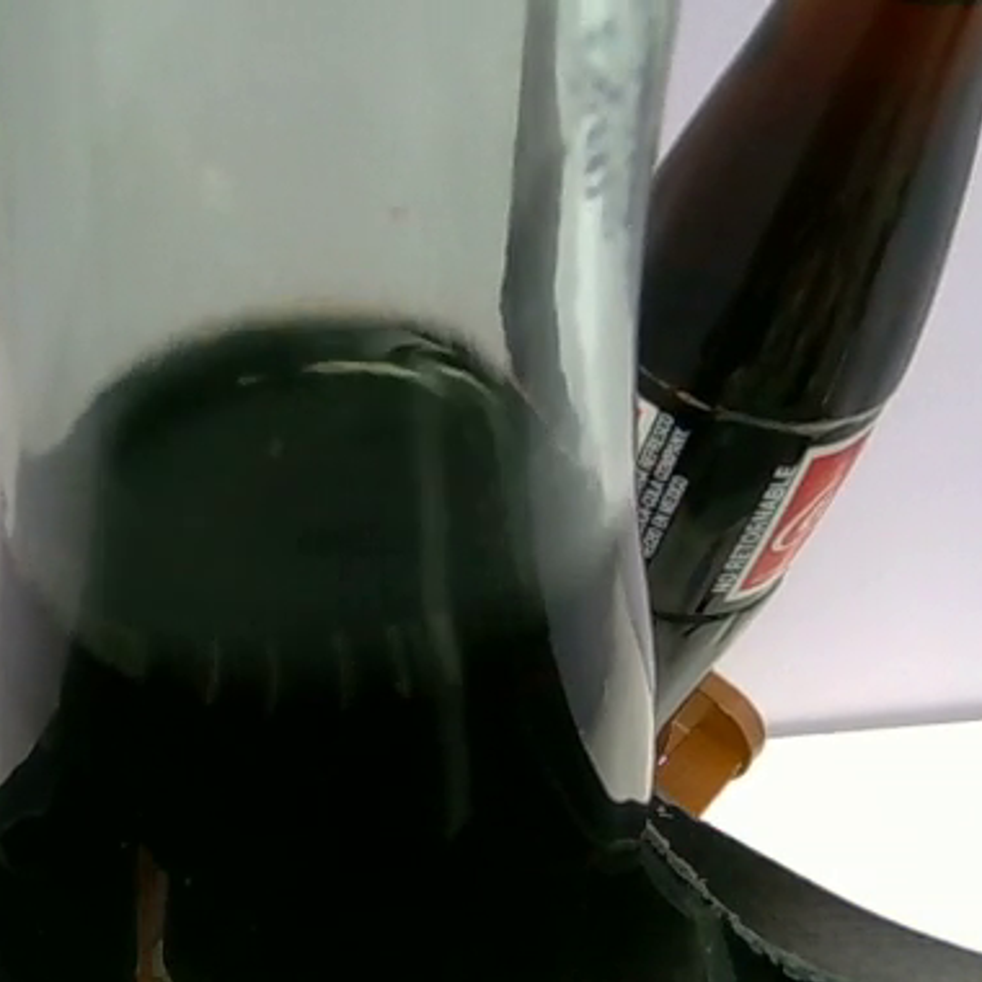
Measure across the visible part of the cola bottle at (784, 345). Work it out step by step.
True size ≈ 4.9 cm
Opposite edges: (643, 305), (901, 378)
Size in pixels = √((901 − 643)² + (378 − 305)²) = 268 px
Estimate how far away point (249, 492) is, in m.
0.072
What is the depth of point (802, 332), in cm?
17.1
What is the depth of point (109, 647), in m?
0.077
